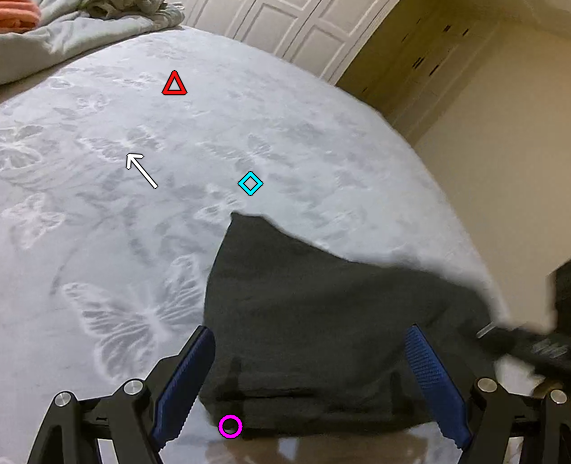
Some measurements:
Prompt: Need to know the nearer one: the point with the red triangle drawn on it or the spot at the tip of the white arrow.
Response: spot at the tip of the white arrow

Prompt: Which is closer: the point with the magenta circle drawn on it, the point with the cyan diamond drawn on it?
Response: point with the magenta circle drawn on it

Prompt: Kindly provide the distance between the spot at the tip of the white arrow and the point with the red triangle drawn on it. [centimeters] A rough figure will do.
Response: 33

